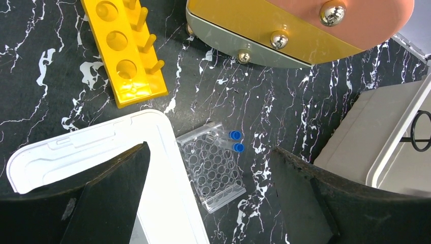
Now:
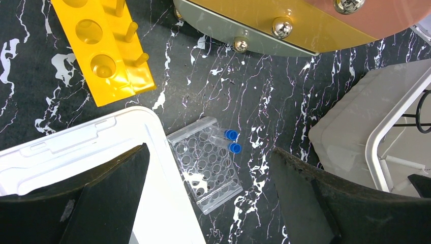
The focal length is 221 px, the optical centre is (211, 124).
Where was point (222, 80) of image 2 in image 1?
[227, 89]
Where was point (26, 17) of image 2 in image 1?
[62, 31]
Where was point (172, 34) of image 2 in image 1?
[183, 48]
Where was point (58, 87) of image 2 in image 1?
[84, 90]
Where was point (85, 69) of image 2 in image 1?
[112, 71]
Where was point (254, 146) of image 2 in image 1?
[257, 152]
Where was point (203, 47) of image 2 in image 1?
[210, 59]
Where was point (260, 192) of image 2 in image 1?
[263, 197]
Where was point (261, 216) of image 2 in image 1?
[264, 221]
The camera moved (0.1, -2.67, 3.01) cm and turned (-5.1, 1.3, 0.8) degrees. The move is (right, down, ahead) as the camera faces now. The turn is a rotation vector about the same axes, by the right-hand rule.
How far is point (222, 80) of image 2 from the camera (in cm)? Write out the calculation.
Same point in image 1: (227, 89)
Lens distortion: small
Without the rotation = (227, 89) rotated by (5.1, -1.3, -0.8) degrees = (222, 68)
Shift in y = 68 - 80 = -12 px
Pixels from centre = 68 - 124 = -56 px
Depth = (focal length * move down - pixels from centre * move ahead) / shift = (221 * (-2.67) - (-56) * 3.01) / (-12) = (-590.07 - (-168.56)) / (-12) = -421.51 / (-12) = 35.1 cm
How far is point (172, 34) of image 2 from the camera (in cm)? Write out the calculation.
Same point in image 1: (183, 48)
Lens distortion: small
Without the rotation = (183, 48) rotated by (5.1, -1.3, -0.8) degrees = (176, 25)
Shift in y = 25 - 34 = -9 px, too small to triangulate
Depth: about 31.8 cm
